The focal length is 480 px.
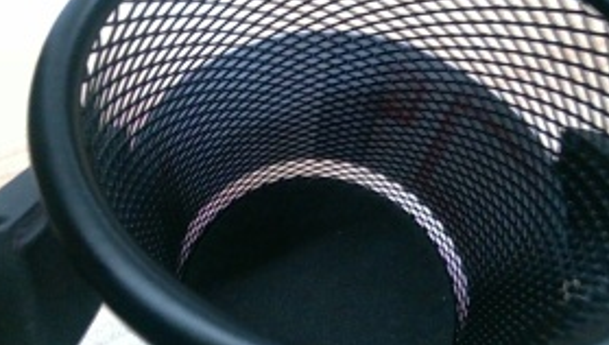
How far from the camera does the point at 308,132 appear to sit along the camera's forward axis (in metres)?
0.138

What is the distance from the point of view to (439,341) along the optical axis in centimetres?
12.3

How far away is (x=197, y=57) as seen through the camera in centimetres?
10.5

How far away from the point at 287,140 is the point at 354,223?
32mm

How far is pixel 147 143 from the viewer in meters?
0.101

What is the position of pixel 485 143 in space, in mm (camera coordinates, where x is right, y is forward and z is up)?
(44, 113, 7)

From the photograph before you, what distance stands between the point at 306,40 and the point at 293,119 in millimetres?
25

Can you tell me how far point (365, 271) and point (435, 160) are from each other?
1.44 inches

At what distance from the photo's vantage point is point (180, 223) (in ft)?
0.407

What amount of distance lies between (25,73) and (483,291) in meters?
0.187

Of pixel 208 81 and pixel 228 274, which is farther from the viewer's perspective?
pixel 228 274

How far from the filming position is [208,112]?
0.115 m

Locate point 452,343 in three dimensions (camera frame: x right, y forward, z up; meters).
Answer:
(0.038, 0.122, -0.044)

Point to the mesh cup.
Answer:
(374, 167)

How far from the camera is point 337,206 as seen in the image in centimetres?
14.7

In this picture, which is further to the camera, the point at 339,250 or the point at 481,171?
the point at 339,250

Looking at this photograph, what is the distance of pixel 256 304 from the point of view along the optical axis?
4.96 inches
